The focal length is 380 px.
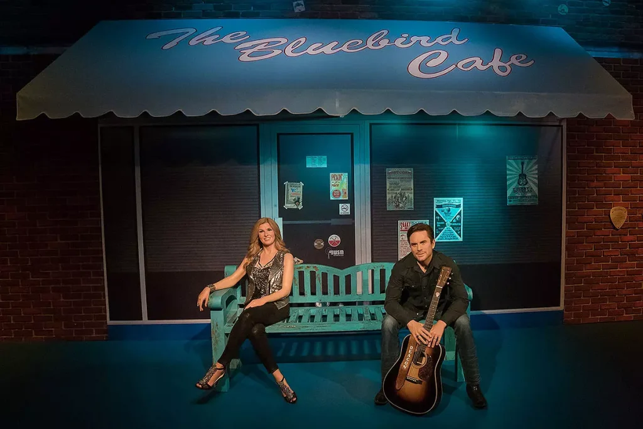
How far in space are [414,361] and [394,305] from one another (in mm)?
478

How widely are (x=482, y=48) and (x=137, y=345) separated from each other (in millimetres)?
5307

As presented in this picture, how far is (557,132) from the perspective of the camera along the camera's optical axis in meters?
4.97

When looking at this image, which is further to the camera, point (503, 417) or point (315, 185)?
point (315, 185)

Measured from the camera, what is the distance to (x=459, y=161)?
4941 mm

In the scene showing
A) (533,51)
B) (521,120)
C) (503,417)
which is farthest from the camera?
(521,120)

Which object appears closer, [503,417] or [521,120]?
[503,417]

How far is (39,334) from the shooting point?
4820 millimetres

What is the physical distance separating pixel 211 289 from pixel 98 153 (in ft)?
8.03

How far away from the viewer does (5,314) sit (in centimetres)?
477

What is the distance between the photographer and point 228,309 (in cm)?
405

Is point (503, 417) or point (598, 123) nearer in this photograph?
point (503, 417)

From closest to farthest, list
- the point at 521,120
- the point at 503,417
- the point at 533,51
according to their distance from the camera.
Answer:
the point at 503,417 → the point at 533,51 → the point at 521,120

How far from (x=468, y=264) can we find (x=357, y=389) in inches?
94.3

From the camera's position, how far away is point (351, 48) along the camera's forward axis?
160 inches

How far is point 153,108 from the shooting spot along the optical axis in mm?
3469

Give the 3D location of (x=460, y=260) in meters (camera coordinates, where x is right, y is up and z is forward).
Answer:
(1.84, -0.62, 5.04)

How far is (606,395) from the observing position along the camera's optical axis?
11.2 ft

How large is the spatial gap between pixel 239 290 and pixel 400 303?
1.88 meters

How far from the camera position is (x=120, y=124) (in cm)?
470

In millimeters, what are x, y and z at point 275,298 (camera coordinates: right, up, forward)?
(-437, -796, 3598)

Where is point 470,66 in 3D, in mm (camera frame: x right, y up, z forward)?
(1511, 1501, 3869)

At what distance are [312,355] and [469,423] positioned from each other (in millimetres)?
1803
